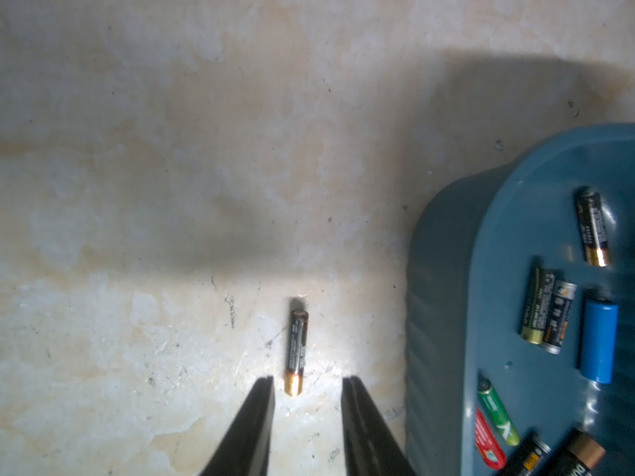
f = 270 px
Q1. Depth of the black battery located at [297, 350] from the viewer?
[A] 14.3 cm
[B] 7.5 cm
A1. A

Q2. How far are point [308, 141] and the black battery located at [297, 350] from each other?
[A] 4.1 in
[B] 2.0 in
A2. A

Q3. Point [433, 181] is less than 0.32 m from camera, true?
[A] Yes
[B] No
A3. A

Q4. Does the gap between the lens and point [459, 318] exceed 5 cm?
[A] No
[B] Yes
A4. B

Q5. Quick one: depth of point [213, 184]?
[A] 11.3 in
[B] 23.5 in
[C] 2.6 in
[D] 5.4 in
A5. D

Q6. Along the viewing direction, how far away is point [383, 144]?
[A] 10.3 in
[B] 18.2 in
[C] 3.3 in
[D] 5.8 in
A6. D

